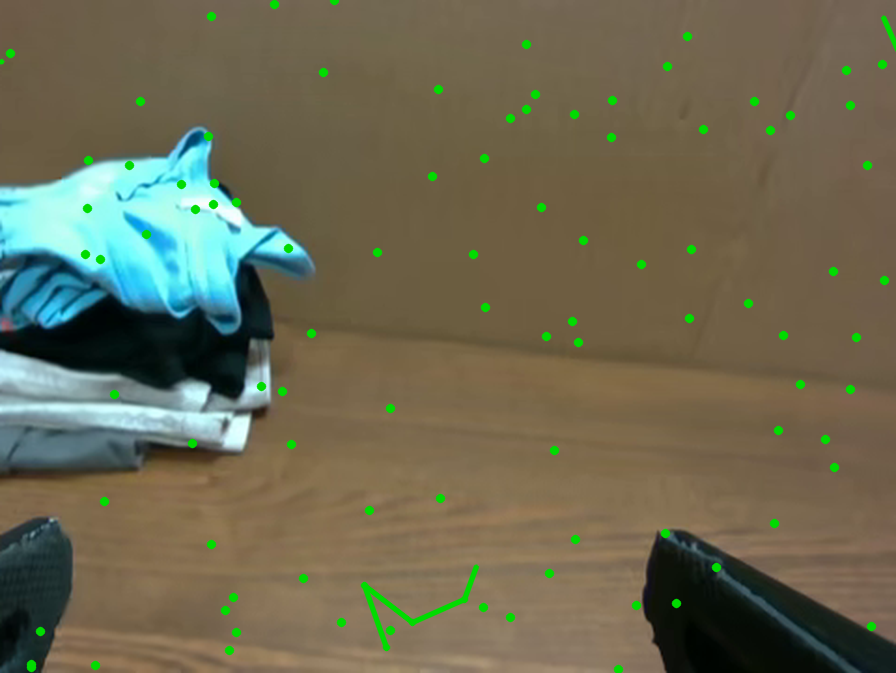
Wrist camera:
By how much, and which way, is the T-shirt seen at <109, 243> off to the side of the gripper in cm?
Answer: left 15.9 cm
